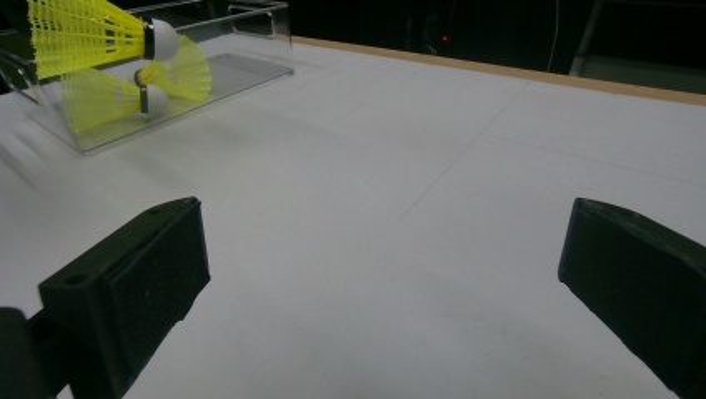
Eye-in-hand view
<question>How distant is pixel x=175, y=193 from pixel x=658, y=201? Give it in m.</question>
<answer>0.314 m</answer>
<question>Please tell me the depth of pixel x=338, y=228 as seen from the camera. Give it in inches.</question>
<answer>8.5 in</answer>
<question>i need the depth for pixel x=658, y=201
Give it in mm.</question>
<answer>223 mm</answer>
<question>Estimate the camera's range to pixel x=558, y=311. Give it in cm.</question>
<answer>16.4 cm</answer>
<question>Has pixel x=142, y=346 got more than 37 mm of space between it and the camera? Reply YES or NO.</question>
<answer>YES</answer>
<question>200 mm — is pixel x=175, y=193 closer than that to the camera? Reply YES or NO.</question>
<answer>NO</answer>
